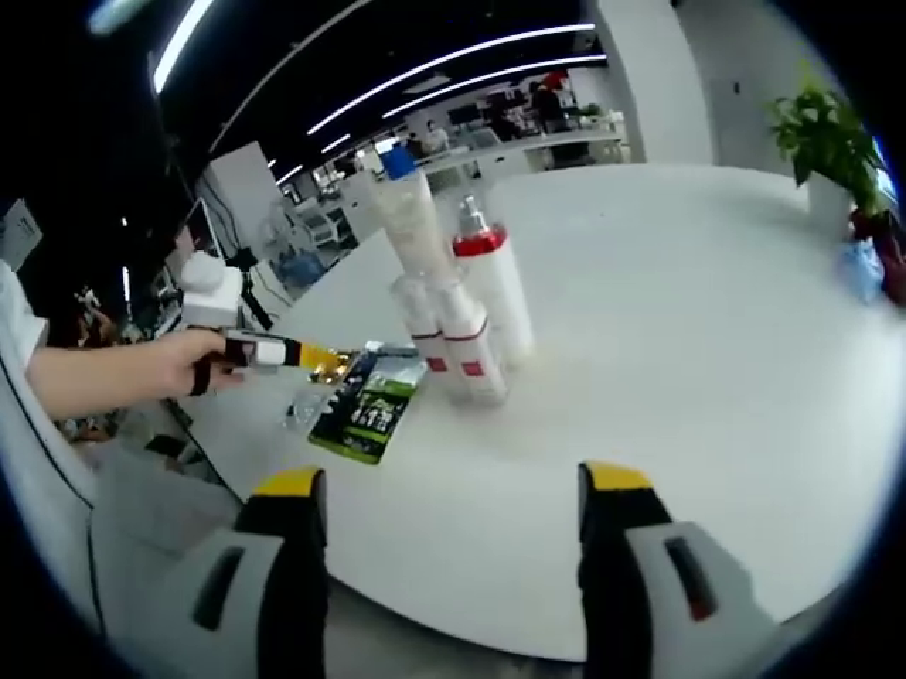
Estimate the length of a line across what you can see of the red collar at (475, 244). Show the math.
Real size: about 4.3 cm
Opposite edges: (453, 252), (507, 234)
Size in pixels = sqrt((507 - 453)^2 + (252 - 234)^2) = 57 px
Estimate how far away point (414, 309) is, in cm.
20.8
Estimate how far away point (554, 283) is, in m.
0.35
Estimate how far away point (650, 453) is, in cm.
16.0
